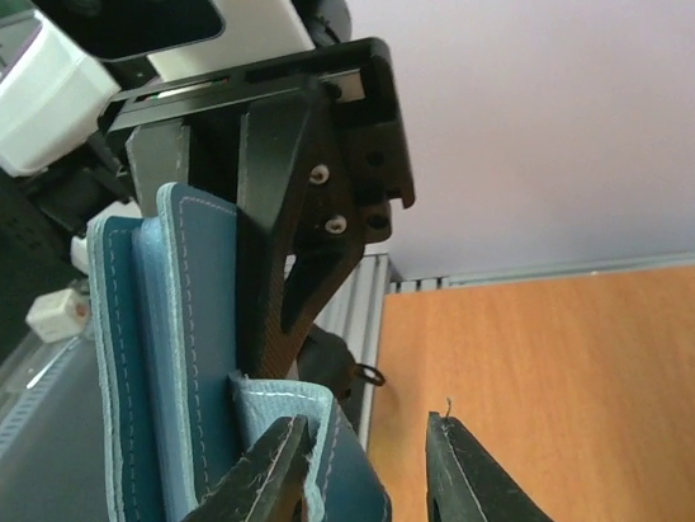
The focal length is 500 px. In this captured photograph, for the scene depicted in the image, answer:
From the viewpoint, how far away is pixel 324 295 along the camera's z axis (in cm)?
15.8

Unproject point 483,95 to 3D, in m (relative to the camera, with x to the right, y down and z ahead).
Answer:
(0.160, -0.193, 0.579)

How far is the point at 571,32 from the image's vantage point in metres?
0.52

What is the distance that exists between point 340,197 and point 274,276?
53 millimetres

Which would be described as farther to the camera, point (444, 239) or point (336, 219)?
point (444, 239)

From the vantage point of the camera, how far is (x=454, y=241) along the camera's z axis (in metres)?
0.72

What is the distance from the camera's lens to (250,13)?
141 millimetres

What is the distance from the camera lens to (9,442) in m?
0.64

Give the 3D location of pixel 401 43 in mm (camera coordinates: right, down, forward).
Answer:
(60, -242, 555)

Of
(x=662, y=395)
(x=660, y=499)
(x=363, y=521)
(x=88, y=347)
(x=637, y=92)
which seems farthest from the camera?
(x=88, y=347)

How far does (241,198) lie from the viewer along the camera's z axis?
0.13 metres

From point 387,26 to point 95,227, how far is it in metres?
0.52

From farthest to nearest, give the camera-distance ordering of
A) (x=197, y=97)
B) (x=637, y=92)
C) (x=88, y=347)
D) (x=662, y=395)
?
(x=88, y=347)
(x=637, y=92)
(x=662, y=395)
(x=197, y=97)

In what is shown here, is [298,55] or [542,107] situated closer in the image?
[298,55]

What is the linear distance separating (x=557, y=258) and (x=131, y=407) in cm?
70.1

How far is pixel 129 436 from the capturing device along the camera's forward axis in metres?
0.10

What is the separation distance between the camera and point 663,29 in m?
0.51

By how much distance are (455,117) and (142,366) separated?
56.3cm

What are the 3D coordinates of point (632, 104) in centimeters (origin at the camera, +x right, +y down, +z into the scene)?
(32.8, -18.0, 56.0)

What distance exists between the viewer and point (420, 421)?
521 mm

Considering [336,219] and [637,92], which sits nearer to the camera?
[336,219]

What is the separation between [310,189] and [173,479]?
90 mm

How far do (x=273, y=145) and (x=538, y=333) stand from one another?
516mm
